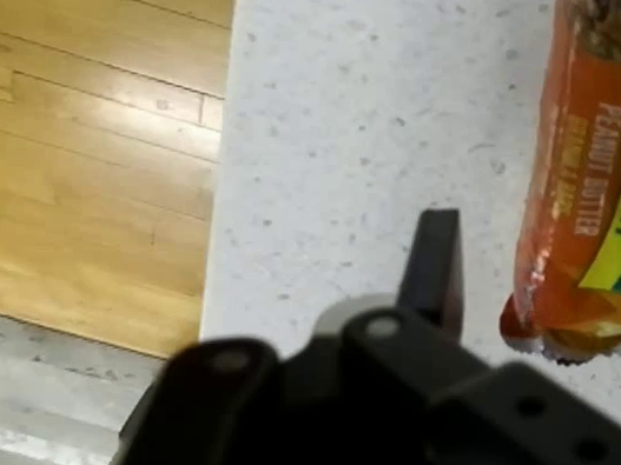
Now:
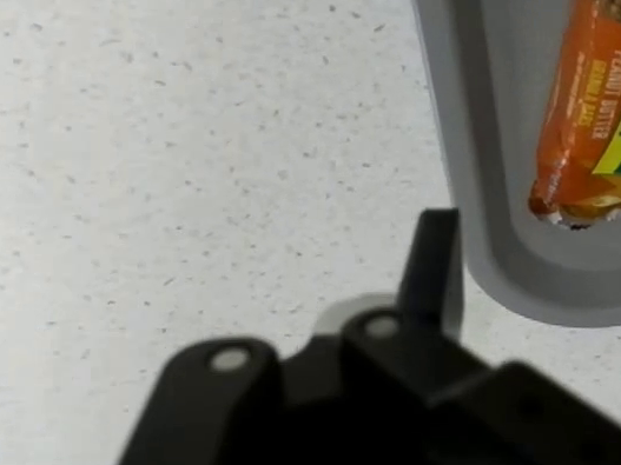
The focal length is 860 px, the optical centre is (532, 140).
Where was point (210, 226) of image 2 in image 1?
hidden
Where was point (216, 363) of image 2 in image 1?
on the gripper
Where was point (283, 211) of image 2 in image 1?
out of view
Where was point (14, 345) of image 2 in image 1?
out of view
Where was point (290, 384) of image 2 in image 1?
on the gripper
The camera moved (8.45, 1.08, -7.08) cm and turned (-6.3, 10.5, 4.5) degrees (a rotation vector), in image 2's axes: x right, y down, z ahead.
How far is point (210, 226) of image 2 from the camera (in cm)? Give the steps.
Same point in image 1: hidden, so can't triangulate
Depth by eye ≈ 32.8 cm
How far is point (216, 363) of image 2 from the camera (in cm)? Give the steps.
Same point in image 1: it moves with the camera, so can't triangulate
Depth by eye ≈ 10.6 cm
